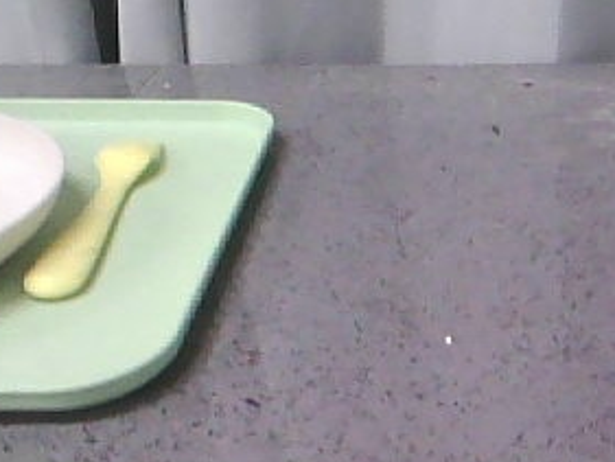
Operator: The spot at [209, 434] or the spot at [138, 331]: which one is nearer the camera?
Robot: spot at [209, 434]
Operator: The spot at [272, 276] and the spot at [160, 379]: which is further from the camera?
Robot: spot at [272, 276]
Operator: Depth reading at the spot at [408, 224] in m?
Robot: 0.465
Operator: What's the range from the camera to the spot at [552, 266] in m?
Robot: 0.421
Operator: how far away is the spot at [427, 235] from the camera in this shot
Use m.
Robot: 0.453
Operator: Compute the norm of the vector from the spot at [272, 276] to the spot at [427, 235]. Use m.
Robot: 0.070
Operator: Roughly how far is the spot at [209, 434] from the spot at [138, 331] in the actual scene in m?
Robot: 0.067
